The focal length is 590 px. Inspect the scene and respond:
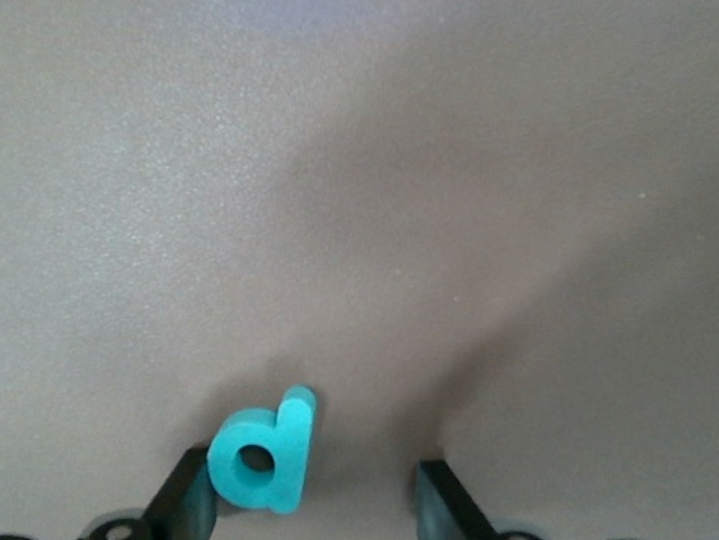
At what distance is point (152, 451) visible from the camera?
0.154 meters

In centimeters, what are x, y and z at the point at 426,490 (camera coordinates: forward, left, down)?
(13.8, -1.6, 5.2)

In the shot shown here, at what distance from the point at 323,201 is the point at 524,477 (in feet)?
0.278

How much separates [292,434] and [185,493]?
27 millimetres

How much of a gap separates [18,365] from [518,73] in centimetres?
14.3

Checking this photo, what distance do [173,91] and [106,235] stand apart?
39 mm

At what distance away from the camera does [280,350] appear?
14.5 cm

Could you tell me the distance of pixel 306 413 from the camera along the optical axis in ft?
0.459

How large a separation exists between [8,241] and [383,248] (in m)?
0.094

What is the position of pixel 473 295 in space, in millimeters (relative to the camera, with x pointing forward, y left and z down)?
(138, -27, 6)

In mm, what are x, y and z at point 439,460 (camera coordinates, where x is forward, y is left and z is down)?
(147, -20, 48)

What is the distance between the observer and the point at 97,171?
140 mm

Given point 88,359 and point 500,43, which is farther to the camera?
point 88,359

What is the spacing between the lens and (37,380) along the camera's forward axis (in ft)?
0.500

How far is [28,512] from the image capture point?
0.528 ft

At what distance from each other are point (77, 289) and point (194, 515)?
62 millimetres

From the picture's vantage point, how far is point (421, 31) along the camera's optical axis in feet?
0.419

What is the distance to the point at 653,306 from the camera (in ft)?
0.444

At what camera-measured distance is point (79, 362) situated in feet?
0.493

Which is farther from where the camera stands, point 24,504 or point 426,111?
point 24,504
